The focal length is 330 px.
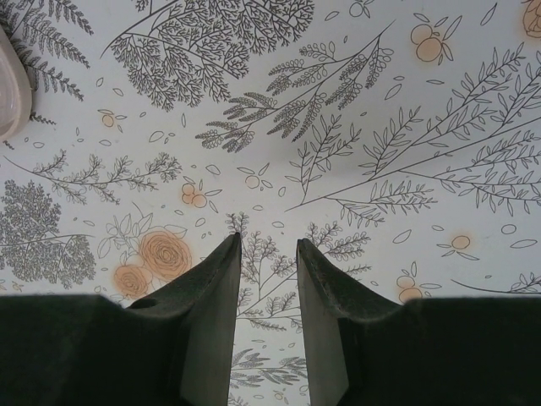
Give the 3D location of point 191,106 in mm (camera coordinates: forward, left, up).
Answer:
(181, 44, 52)

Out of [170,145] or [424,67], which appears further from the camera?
[170,145]

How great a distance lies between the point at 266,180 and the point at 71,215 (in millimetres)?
146

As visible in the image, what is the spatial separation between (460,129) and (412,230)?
56 mm

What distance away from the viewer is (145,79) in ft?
0.596

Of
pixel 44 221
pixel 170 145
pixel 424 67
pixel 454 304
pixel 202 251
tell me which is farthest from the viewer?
pixel 44 221

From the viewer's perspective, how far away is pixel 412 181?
16.8cm

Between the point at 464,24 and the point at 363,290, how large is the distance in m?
0.125

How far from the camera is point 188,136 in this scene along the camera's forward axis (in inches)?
7.40

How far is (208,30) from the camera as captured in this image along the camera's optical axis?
16.4 cm

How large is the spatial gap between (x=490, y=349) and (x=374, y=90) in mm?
144

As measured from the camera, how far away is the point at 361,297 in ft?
0.266

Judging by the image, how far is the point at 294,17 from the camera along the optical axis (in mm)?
153

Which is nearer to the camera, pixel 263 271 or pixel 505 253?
pixel 505 253

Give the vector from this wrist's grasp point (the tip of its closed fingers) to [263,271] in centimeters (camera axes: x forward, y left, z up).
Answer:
(6.2, 0.4, -2.5)

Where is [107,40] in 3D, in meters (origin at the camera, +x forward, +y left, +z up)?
(0.178, 0.089, 0.087)

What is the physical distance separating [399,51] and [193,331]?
5.74 inches

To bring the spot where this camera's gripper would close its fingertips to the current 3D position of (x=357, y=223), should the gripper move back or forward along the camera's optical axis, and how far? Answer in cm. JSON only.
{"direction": "forward", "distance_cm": 3.5}

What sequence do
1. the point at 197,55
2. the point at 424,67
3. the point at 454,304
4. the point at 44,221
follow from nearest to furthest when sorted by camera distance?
the point at 454,304
the point at 424,67
the point at 197,55
the point at 44,221

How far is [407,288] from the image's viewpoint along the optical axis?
0.191 m

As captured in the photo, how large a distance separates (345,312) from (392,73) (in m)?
0.125

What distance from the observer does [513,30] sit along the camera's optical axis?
0.136 m

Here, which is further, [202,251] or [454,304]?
[202,251]

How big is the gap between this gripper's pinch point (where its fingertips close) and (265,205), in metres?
0.047

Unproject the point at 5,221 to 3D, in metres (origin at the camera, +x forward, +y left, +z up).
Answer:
(0.249, 0.202, -0.015)

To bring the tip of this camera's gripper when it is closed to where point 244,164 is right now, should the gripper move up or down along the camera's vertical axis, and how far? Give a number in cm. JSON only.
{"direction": "up", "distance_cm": 4.0}

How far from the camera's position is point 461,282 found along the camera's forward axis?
18.2cm
